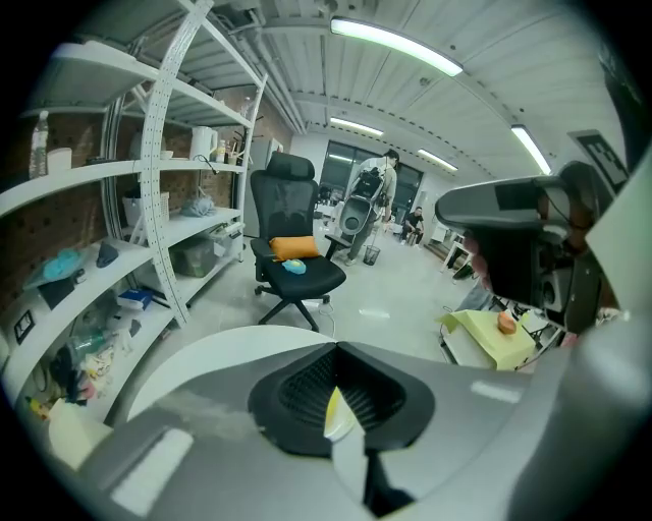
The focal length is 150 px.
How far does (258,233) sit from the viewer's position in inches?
86.97

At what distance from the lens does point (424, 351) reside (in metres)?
1.081

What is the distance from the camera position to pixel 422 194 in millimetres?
4295

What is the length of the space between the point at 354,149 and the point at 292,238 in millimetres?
4530

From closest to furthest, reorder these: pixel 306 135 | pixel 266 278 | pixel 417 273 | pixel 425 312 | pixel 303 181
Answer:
1. pixel 266 278
2. pixel 303 181
3. pixel 425 312
4. pixel 417 273
5. pixel 306 135

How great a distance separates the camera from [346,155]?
4.050 meters

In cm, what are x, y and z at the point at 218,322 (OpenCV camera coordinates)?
(-78.1, 39.8, 90.7)

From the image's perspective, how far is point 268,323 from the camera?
1.024 metres

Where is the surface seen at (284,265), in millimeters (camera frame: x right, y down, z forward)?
(-278, -2, 921)

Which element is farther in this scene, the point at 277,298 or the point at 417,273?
the point at 417,273

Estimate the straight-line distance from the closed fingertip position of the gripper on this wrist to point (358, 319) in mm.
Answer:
1272

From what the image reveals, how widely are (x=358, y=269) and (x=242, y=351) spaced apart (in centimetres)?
197.0

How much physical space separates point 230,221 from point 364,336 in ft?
5.138

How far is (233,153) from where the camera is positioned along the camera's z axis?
102.7 cm

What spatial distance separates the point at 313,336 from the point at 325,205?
485.9 cm

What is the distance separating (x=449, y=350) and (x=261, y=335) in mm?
1618

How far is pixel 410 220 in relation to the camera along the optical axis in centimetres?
400.9

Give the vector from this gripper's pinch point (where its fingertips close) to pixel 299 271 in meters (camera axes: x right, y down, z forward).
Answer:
(-0.193, -0.019, 0.795)

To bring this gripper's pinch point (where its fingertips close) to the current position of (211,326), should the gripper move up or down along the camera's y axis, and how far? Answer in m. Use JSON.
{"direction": "down", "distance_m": 0.362}

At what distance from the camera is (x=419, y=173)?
14.008 feet

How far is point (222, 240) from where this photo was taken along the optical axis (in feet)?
3.752

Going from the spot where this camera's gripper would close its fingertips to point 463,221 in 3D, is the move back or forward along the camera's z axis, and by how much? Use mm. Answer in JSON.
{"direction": "back", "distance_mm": 20}

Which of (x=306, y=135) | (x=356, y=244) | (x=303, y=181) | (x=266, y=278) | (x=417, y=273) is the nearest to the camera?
(x=266, y=278)

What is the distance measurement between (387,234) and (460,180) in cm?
342.2

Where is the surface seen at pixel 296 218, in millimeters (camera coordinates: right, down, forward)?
(-240, -343, 1076)

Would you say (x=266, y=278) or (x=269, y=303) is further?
(x=269, y=303)
